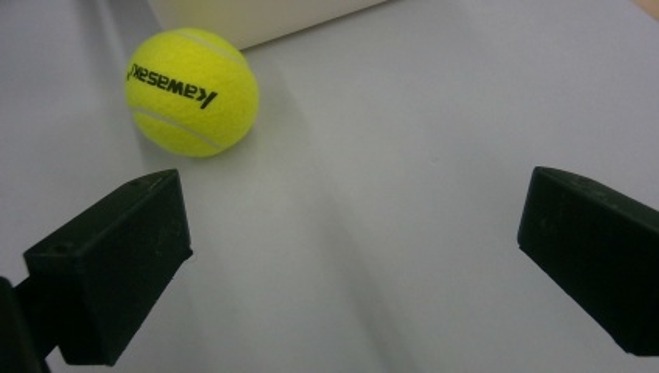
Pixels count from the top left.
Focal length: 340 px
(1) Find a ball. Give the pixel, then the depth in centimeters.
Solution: (191, 92), 16 centimetres
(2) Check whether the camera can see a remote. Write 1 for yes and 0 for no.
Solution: 0
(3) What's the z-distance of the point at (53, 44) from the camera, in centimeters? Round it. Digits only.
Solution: 24
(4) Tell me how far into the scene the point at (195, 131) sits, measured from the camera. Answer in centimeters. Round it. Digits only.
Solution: 17
